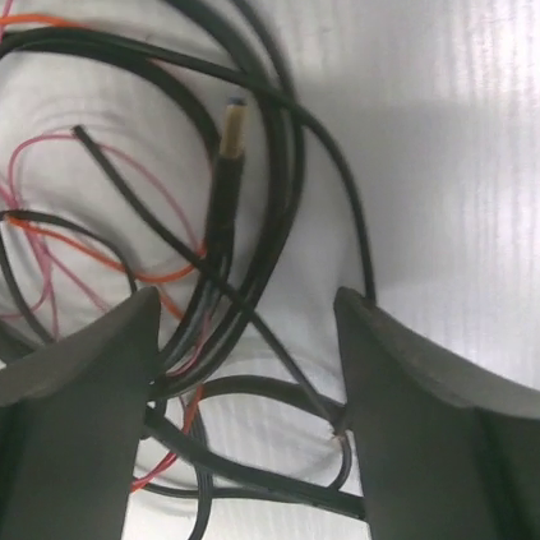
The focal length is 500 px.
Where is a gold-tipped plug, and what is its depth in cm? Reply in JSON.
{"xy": [232, 141], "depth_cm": 13.1}
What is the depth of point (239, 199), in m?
0.148
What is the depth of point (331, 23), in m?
0.124
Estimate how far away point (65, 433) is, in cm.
7.5
